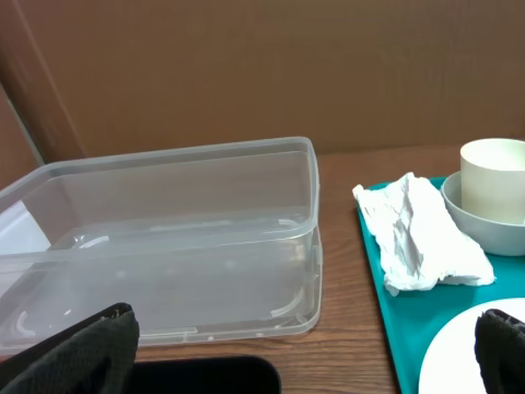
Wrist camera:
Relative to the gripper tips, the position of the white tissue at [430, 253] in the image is higher.
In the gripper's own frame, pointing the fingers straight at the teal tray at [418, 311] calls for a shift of 3.6 inches right and 5.7 inches down.
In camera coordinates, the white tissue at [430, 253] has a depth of 11.6 inches.
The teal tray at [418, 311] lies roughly 9.1 inches from the fingertips.
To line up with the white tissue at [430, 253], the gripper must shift right.
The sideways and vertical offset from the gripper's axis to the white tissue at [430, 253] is 4.0 inches right and 3.9 inches down.
